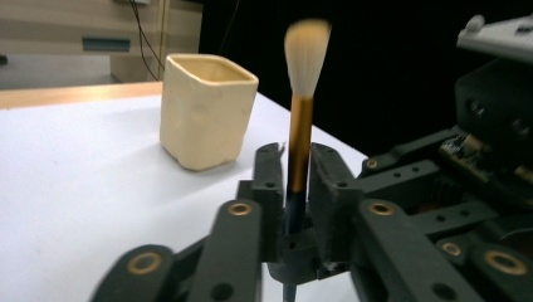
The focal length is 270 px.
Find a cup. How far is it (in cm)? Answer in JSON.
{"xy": [210, 87], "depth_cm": 25.1}
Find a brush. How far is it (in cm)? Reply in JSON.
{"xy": [308, 33], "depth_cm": 9.2}
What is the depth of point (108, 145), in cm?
30.9
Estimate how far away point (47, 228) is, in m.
0.21
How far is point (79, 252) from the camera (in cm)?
19.8
